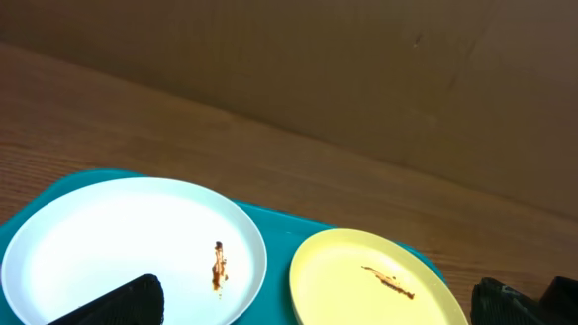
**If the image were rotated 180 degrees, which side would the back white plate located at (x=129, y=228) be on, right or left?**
right

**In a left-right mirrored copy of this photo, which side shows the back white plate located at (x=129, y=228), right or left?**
right

